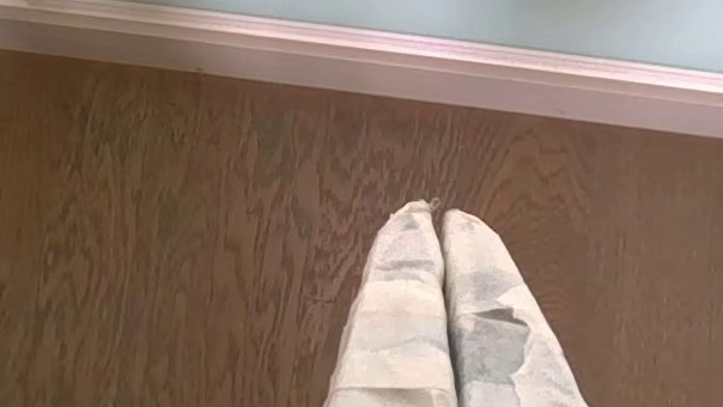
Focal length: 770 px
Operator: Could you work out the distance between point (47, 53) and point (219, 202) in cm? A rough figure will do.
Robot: 25 cm
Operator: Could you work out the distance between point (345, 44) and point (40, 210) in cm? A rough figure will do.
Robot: 34 cm
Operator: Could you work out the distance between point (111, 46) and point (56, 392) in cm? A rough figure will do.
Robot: 35 cm
